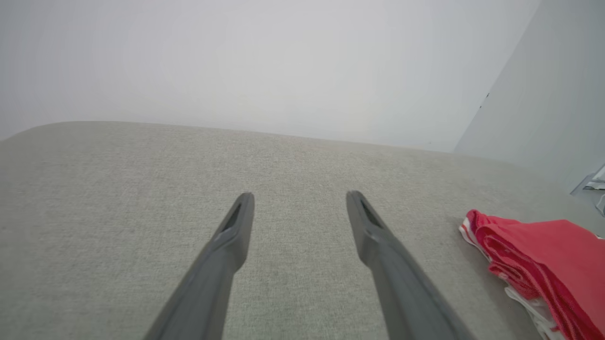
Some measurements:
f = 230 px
Operator: Which would the camera see as farther away: the surface at <328, 118> or the plain pale wall at <236, 61>?
Robot: The surface at <328, 118>
Operator: What's the distance from my viewpoint to the surface at <469, 300>?
Robot: 207 millimeters
Operator: Where along the depth axis is the surface at <227, 63>, counting from the camera?
Robot: 502 millimeters
